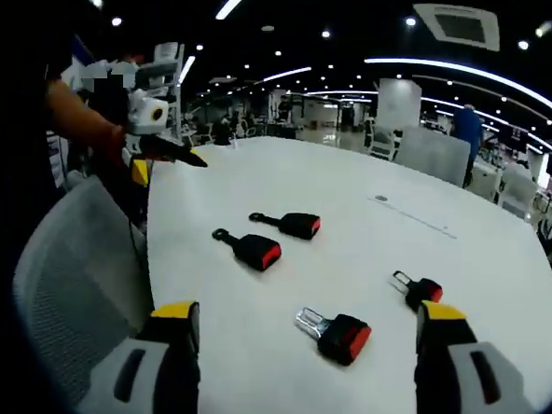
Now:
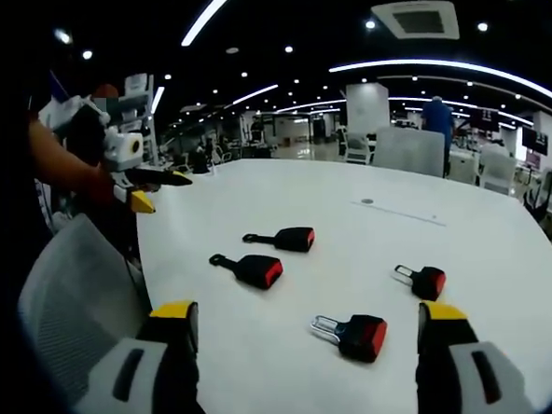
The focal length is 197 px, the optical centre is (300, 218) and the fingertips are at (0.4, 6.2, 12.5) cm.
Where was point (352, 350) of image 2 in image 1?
[331, 349]
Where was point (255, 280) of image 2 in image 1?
[252, 260]
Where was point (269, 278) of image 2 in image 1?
[266, 260]
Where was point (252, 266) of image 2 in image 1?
[251, 245]
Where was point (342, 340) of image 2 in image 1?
[323, 338]
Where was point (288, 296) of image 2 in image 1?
[283, 282]
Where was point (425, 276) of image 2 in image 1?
[423, 287]
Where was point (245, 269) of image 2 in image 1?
[244, 247]
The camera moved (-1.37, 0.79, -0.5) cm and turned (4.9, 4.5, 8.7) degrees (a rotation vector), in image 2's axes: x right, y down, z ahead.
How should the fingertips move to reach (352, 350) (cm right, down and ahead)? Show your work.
In image 1: (331, 349)
Lens distortion: too large to triangulate
Depth by eye ≈ 16.6 cm
Right of the camera ≈ 5.4 cm
Down from the camera ≈ 13.7 cm
Offset = (right, down, depth) − fingertips = (5.4, 13.7, 16.6) − (0.4, 6.2, 12.5) = (5.0, 7.5, 4.1) cm
If I closed now, would that point be between the fingertips? no
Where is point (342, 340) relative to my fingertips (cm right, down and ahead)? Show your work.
In image 1: (323, 338)
Lens distortion: too large to triangulate
Depth by eye ≈ 17.5 cm
Right of the camera ≈ 4.5 cm
Down from the camera ≈ 12.9 cm
Offset = (right, down, depth) − fingertips = (4.5, 12.9, 17.5) − (0.4, 6.2, 12.5) = (4.1, 6.7, 5.0) cm
If I closed now, would that point be between the fingertips? no
